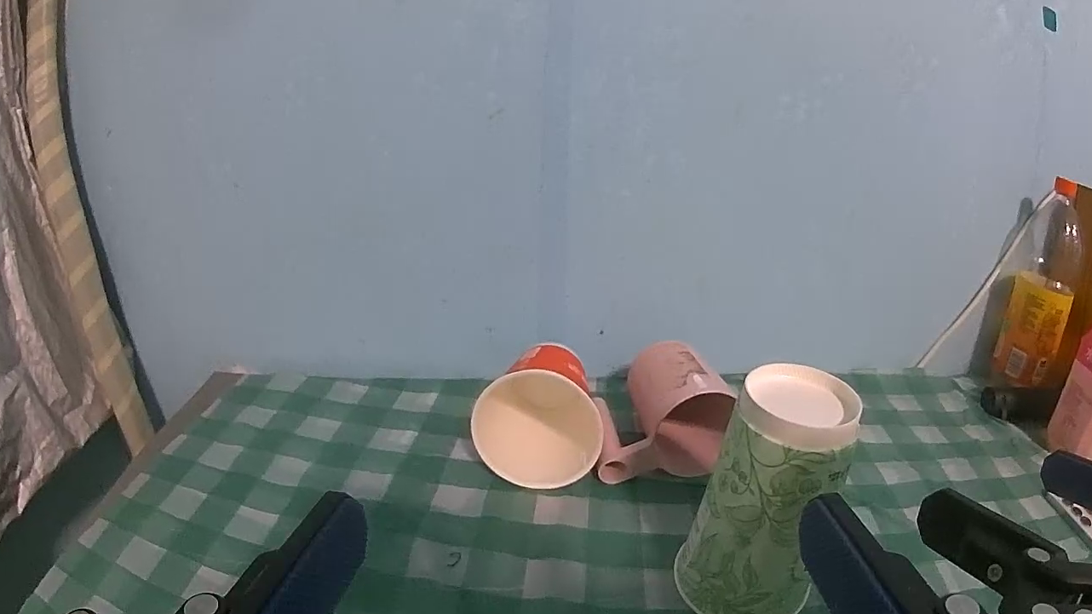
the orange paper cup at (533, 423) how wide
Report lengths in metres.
0.089 metres
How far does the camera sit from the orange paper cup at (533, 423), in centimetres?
37.6 centimetres
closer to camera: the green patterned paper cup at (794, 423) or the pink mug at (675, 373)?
the green patterned paper cup
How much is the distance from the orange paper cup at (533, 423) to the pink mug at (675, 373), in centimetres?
10.9 centimetres
